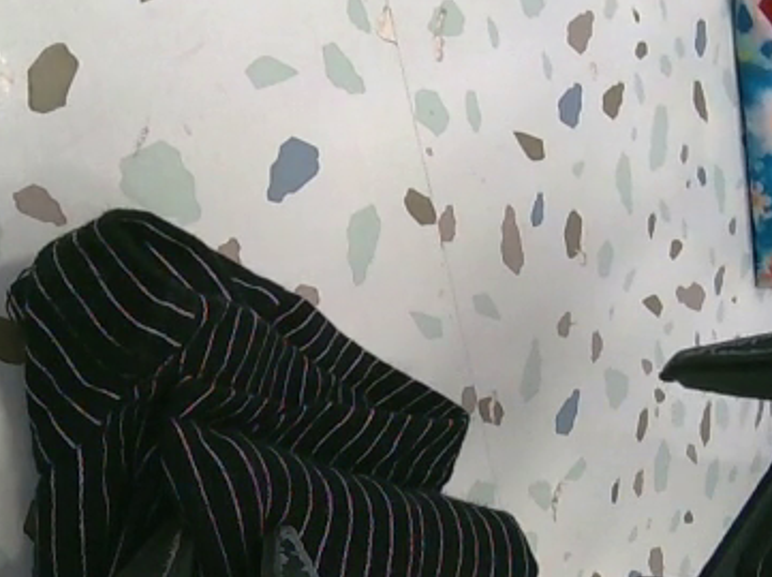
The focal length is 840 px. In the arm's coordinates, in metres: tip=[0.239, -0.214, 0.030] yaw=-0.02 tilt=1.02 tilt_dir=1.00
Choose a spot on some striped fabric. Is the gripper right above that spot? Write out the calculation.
Striped fabric: at (197, 396)
Where the gripper would land: (147, 521)
Error right in the picture ≈ -0.003 m
Error up in the picture ≈ 0.026 m
Picture right, in the arm's axes = (cos(yaw), sin(yaw)) = (cos(-0.02), sin(-0.02)) = (1.000, -0.020)
Picture up, in the arm's axes = (-sin(yaw), cos(yaw)) = (0.020, 1.000)
Move = error right × picture right + error up × picture up = -0.003 × (1.000, -0.020) + 0.026 × (0.020, 1.000) = (-0.002, 0.026) m
Target = tip + move = (0.239, -0.214) + (-0.002, 0.026) = (0.237, -0.188) m
Length of the move = √((-0.002)² + 0.026²) = 0.026 m
Lined up (within 0.02 m)? 0.026 ≥ 0.02, so no
